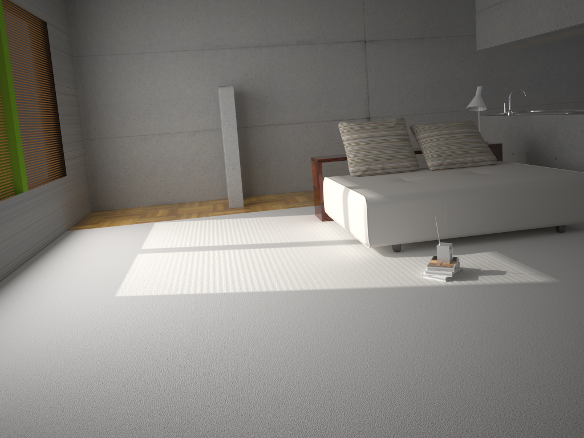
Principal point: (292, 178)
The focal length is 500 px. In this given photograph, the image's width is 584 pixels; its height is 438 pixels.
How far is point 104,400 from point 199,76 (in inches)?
236

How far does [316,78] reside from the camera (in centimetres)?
798

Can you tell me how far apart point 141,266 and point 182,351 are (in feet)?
6.17

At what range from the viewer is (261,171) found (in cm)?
801

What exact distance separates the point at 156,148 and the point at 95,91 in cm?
121

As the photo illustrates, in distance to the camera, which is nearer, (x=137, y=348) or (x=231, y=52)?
(x=137, y=348)

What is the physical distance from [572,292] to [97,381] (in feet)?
9.30

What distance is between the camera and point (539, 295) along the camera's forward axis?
10.4 feet

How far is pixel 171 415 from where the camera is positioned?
2162 mm

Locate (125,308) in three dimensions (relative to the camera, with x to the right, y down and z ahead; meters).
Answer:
(-1.15, 0.89, 3.48)

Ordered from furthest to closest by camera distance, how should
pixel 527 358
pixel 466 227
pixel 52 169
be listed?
pixel 52 169 → pixel 466 227 → pixel 527 358

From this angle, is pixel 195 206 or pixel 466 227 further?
pixel 195 206

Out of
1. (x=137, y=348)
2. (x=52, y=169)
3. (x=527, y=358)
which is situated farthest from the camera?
(x=52, y=169)

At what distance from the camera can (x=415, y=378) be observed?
2312mm

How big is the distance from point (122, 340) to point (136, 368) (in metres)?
0.40

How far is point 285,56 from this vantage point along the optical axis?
7.87 meters

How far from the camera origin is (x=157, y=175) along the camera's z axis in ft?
25.5

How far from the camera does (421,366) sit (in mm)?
2410

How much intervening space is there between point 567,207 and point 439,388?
2932 millimetres

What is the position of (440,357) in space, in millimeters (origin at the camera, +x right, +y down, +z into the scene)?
(731, 882, 2482)

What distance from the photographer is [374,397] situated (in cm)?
218

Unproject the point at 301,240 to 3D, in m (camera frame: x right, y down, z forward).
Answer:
(0.09, 0.61, 4.98)

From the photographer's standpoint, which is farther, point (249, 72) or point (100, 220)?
point (249, 72)
